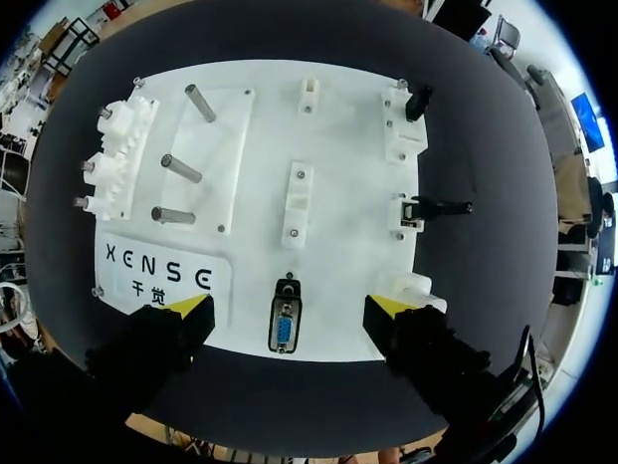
Determine whether the stubby black connector @ <418, 100> is located at a distance greater than 20 cm from the camera. (yes/no) Answer: No.
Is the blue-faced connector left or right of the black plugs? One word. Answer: Left
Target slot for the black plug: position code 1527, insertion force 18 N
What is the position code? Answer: Position code 1527
Of the point @ <298, 197> and the slim black connector @ <440, 205>, which sits deeper in the scene? Answer: The point @ <298, 197>.
Estimate the true distance between the point @ <298, 197> and the point @ <338, 112>. Answer: 7.9 cm.
Okay, the spot at pixel <337, 334> versus the point @ <284, 328>: which one's closer to the camera? Answer: The point @ <284, 328>.
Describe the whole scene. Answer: A white board with metal pegs, white blocks and several connectors sits on a dark table. Two dark gripper fingers with yellow parts reach in from the lower left and lower right. A cluttered room is visible around the table's edges.
